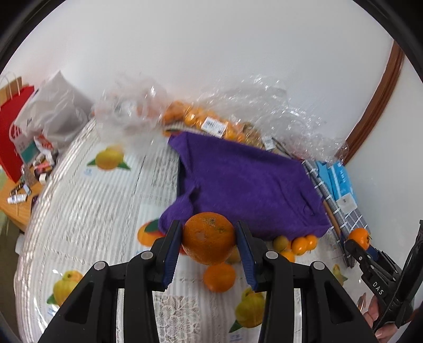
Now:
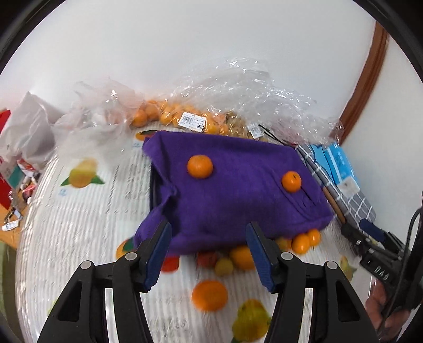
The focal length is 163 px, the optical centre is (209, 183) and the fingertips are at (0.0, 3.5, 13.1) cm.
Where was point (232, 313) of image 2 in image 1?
[236, 297]
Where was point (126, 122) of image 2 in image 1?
[156, 117]
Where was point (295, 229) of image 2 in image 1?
[295, 233]
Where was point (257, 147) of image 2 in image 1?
[268, 158]
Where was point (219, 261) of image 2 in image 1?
[232, 248]
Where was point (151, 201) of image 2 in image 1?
[176, 190]
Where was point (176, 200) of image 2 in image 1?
[197, 193]
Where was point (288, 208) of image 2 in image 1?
[291, 214]
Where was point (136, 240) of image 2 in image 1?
[161, 222]
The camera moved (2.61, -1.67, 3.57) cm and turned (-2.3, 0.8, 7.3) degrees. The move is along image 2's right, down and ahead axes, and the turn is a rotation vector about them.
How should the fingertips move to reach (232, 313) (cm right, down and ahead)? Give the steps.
In image 1: (236, 297)
Lens distortion: too large to triangulate
Estimated depth ~ 15.2 cm
Right of the camera ~ 2.9 cm
Down from the camera ~ 16.2 cm
Offset = (right, down, depth) - fingertips = (2.9, 16.2, 15.2) - (0.0, 3.5, 13.1) = (2.9, 12.7, 2.1) cm
Between the fingers? no
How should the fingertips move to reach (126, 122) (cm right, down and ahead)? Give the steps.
In image 1: (156, 117)
Lens distortion: too large to triangulate
Estimated depth ~ 27.4 cm
Right of the camera ~ -16.2 cm
Down from the camera ~ -12.0 cm
Offset = (right, down, depth) - fingertips = (-16.2, -12.0, 27.4) - (0.0, 3.5, 13.1) = (-16.2, -15.5, 14.3) cm
Between the fingers? no
